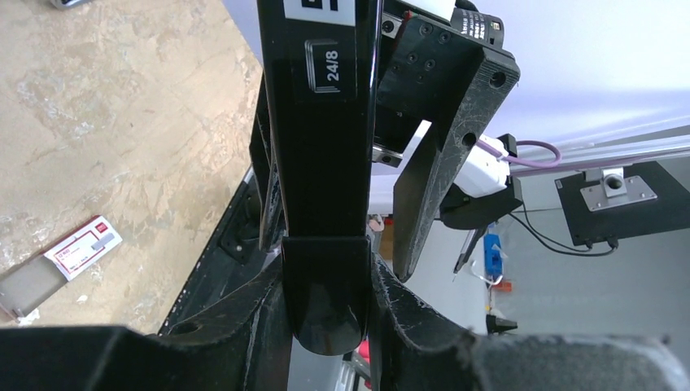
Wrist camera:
From where this photo was taken, how far away is the surface at (312, 213)?
A. 10.6 centimetres
B. 33.5 centimetres
C. 18.9 centimetres
D. 6.0 centimetres
-> A
From where this photo was taken, how far away is the surface at (266, 236)?
A. 8.9 centimetres
B. 2.6 centimetres
C. 16.2 centimetres
D. 4.8 centimetres
-> C
From where this photo was taken, how far away is the surface at (361, 288)?
A. 6.1 centimetres
B. 11.5 centimetres
C. 3.2 centimetres
D. 1.7 centimetres
-> B
From where this photo was taken, how far away is the surface at (253, 208)?
A. 62.0 centimetres
B. 96.4 centimetres
C. 149.8 centimetres
D. 232.8 centimetres
-> A
From where this photo was taken, how far away is the surface at (147, 77)?
A. 30.4 centimetres
B. 48.5 centimetres
-> B
From where this photo was taken, how far away is the surface at (111, 240)?
A. 24.5 centimetres
B. 14.8 centimetres
C. 67.1 centimetres
D. 40.5 centimetres
-> D
